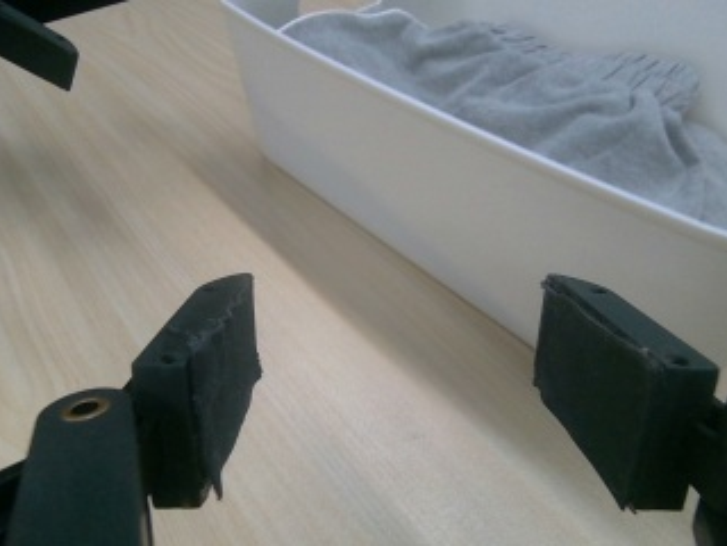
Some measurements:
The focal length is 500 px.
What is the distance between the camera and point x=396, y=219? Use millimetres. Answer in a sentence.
The camera sees point x=396, y=219 at a depth of 218mm.
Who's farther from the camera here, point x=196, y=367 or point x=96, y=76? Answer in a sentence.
Between point x=196, y=367 and point x=96, y=76, the one lying at greater depth is point x=96, y=76.
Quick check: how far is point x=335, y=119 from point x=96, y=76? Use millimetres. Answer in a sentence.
Point x=96, y=76 lies at a distance from point x=335, y=119 of about 275mm.
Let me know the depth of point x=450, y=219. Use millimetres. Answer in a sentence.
The depth of point x=450, y=219 is 187mm.
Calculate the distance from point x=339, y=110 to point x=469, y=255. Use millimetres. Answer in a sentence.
Measured in 3D, the distance from point x=339, y=110 to point x=469, y=255 is 77mm.
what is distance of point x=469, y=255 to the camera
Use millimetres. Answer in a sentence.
The z-distance from the camera to point x=469, y=255 is 194mm.
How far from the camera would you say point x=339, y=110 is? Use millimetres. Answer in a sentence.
Along the camera's viewing axis, point x=339, y=110 is 196mm out.
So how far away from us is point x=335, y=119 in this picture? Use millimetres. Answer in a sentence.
The image puts point x=335, y=119 at a depth of 203mm.
